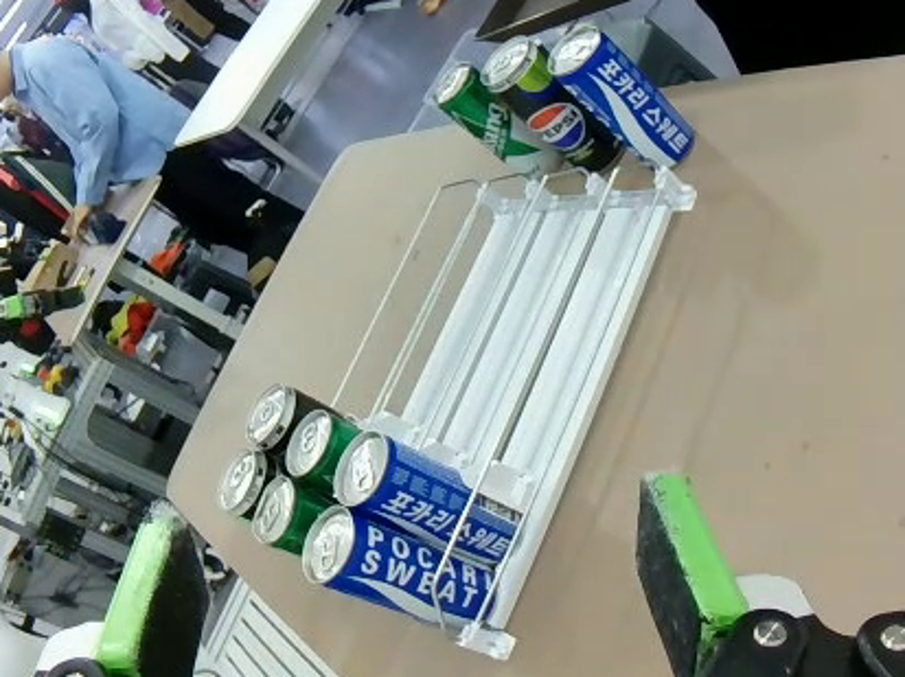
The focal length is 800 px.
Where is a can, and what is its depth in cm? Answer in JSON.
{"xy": [592, 64], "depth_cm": 57.9}
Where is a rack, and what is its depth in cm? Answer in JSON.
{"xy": [509, 349], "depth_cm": 66.5}
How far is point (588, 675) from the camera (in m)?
0.46
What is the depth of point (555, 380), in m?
0.61
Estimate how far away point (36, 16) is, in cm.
386.6
